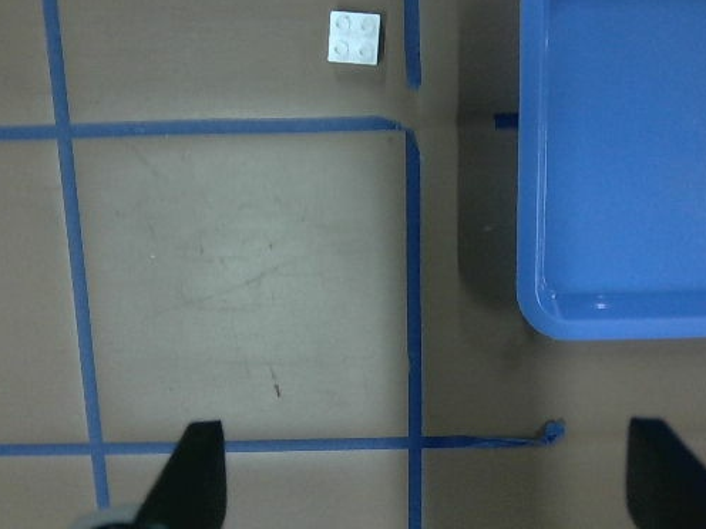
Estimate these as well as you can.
Input: side-to-side offset of the blue tray @ [673, 219] from fingertips
Output: From here, 19.4 cm to the right.
Input: What forward distance along the approach axis separates the fingertips from the blue tray @ [673, 219]?
Output: Close to 30.9 cm.
Input: For alignment with the blue tray @ [673, 219], how much vertical motion in the tool frame does the gripper need?
Output: It's 0.2 cm up.
